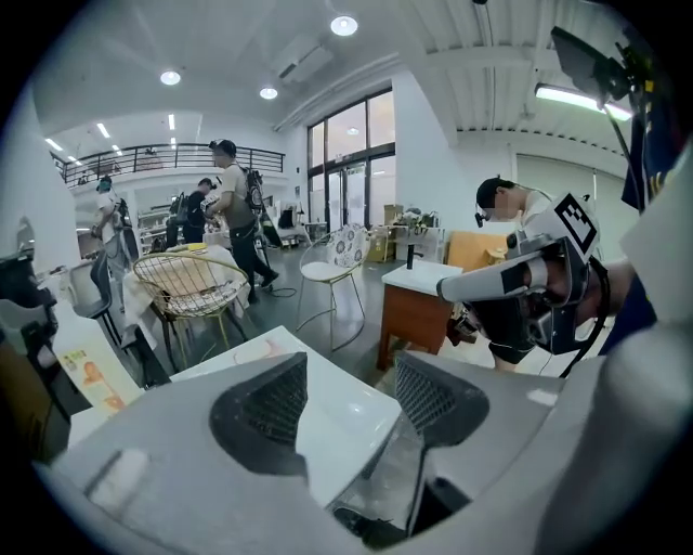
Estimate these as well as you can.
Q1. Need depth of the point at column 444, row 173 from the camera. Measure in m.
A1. 2.620 metres

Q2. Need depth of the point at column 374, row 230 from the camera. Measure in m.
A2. 3.674 metres

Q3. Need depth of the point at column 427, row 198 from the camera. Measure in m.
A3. 2.968 metres

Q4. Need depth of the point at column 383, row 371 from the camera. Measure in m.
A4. 1.145 metres

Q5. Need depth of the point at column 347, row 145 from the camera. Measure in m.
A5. 4.119 metres

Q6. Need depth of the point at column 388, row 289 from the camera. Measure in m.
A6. 0.957 metres

